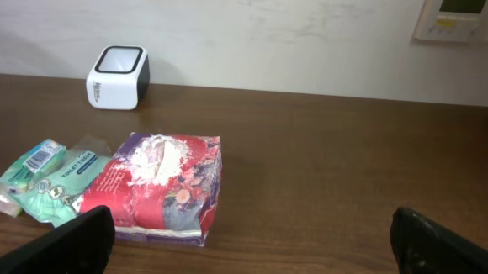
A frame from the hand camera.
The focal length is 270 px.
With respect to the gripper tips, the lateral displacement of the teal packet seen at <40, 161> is 0.231 m left.
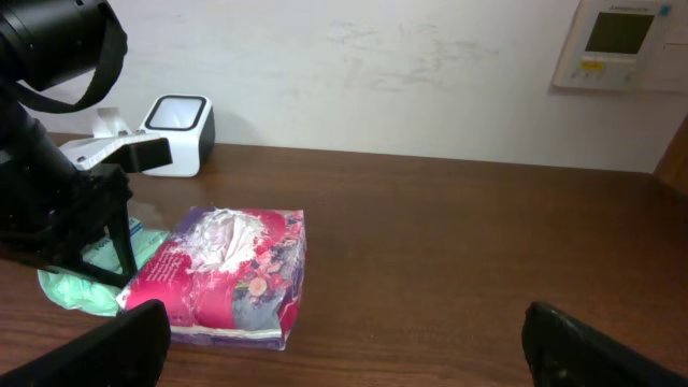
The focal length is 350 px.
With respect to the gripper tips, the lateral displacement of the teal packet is 0.198 m left.
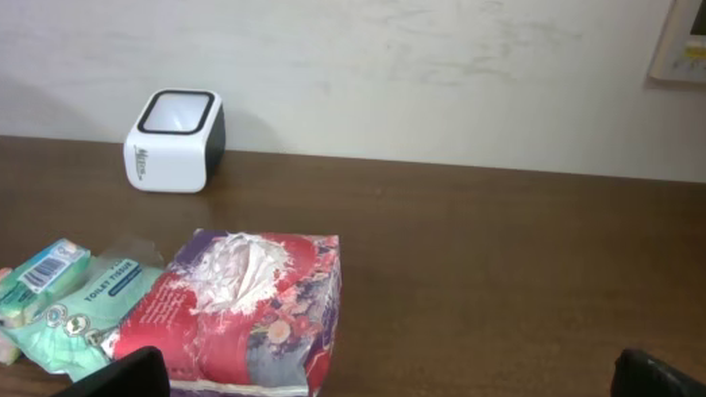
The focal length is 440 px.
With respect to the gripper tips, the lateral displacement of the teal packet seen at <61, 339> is 0.193 m left.
